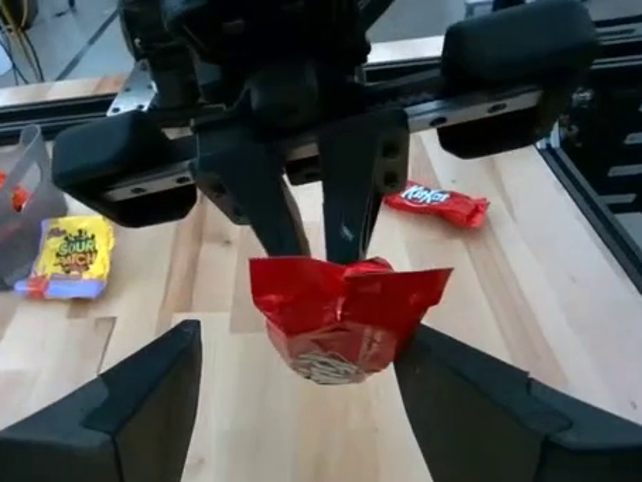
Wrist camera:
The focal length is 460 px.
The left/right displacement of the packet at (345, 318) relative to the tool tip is 0.3 inches to the right.
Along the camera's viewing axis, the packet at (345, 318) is 3.6 inches out.
